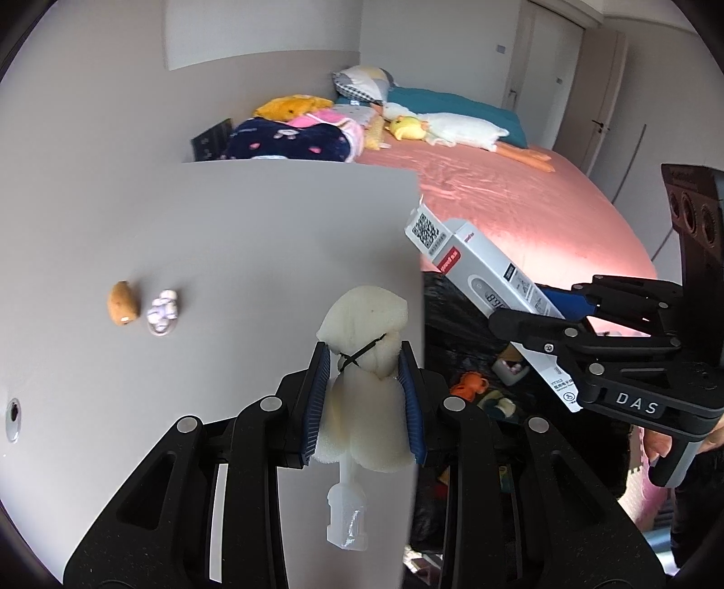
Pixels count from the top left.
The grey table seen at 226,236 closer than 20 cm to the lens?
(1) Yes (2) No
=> 2
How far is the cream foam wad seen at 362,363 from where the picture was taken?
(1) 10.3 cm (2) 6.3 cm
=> 1
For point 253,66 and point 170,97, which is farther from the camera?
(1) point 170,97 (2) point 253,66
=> 2
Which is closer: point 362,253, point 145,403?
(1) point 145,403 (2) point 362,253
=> 1
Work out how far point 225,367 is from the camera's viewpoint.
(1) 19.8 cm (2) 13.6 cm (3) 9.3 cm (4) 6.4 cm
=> 1
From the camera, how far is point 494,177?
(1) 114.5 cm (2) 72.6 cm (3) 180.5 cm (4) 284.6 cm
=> 1
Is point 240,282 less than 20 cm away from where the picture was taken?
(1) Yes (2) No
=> 2
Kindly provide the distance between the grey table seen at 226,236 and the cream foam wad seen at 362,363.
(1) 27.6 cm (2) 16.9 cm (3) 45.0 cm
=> 1
